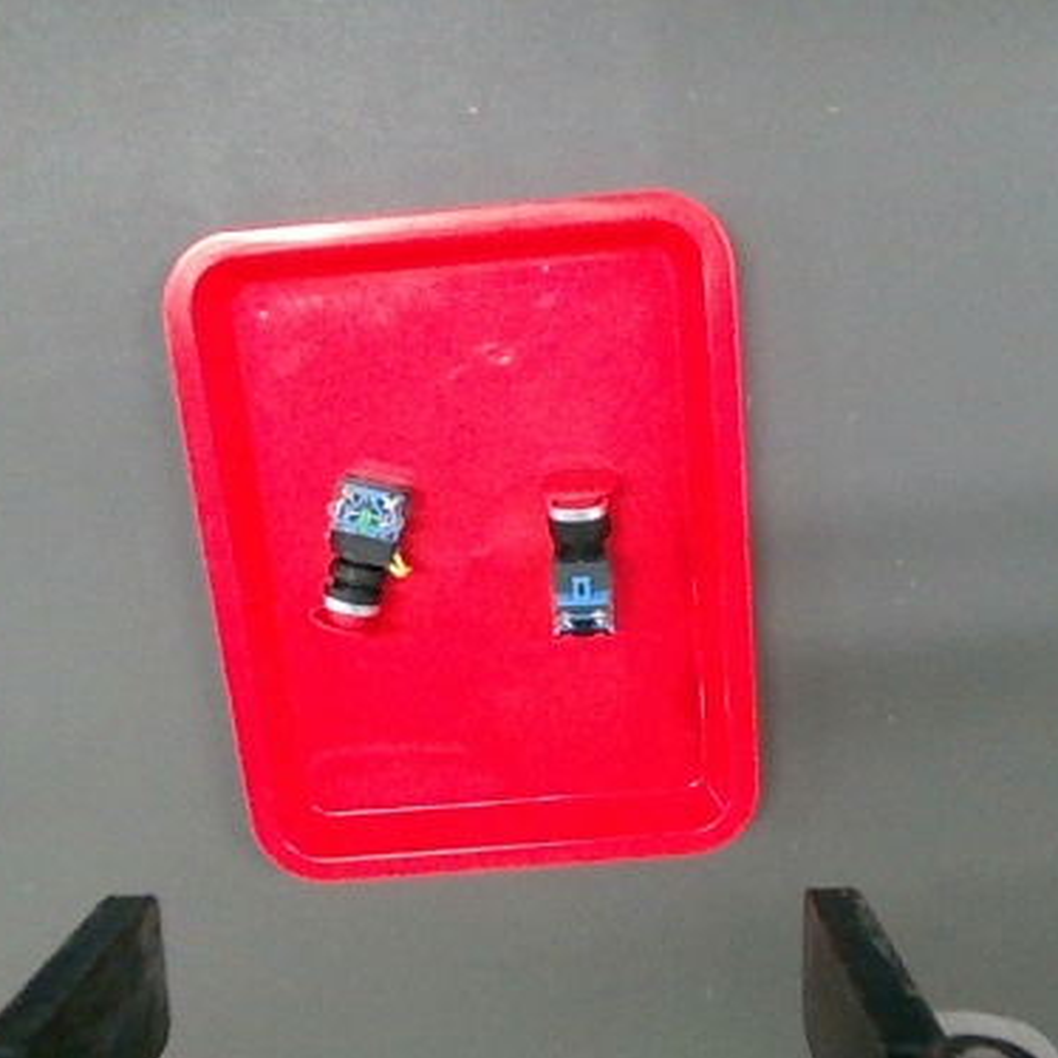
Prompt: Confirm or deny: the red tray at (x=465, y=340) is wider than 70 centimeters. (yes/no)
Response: no

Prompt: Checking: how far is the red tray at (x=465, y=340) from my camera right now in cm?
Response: 53.9

